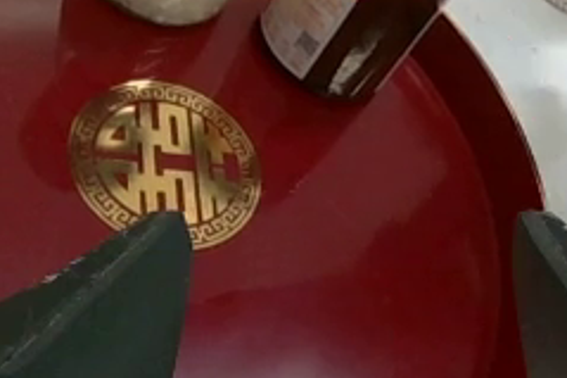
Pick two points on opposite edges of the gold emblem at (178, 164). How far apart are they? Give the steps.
Real span ≈ 7.1 cm
Edge pixels: (69, 136), (262, 186)
Span in the image = √((262 − 69)² + (186 − 136)²) = 199 px
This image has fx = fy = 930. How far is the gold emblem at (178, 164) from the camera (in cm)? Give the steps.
Depth = focal length × real span ÷ span in the image = 930 × 7.1 ÷ 199 = 33.2 cm
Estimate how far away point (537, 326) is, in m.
0.132
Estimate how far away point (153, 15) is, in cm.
35.4
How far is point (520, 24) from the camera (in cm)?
49.1
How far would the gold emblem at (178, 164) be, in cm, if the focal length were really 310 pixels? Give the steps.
Depth = focal length × real span ÷ span in the image = 310 × 7.1 ÷ 199 = 11.1 cm
